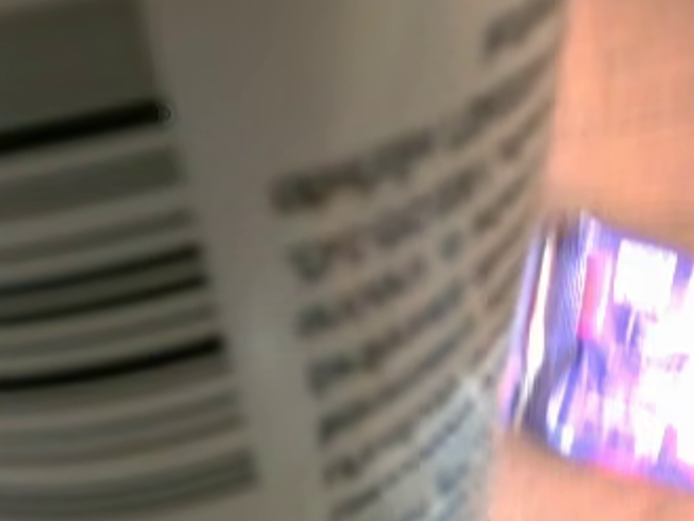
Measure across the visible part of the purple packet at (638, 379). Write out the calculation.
Physical span: about 12.7 cm
Opposite edges: (618, 470), (669, 246)
Apparent span = sqrt((669 - 618)^2 + (470 - 246)^2) = 230 px
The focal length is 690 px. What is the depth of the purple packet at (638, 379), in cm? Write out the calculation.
Depth = focal length * physical span / apparent span = 690 * 12.7 / 230 = 38.1 cm
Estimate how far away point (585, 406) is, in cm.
36.7
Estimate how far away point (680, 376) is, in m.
0.37
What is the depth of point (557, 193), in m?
0.44
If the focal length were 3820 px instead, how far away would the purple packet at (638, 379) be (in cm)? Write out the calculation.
Depth = focal length * physical span / apparent span = 3820 * 12.7 / 230 = 210.9 cm
